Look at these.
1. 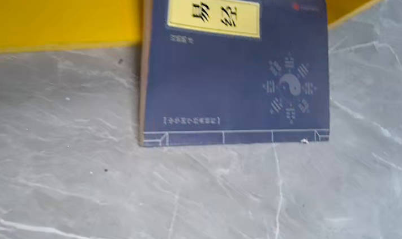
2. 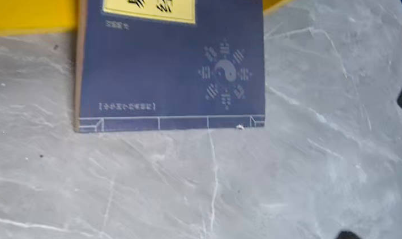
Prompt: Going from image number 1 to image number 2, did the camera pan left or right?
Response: right

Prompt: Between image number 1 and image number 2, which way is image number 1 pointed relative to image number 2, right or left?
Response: left

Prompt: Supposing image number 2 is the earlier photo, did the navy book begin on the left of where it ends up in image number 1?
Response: yes

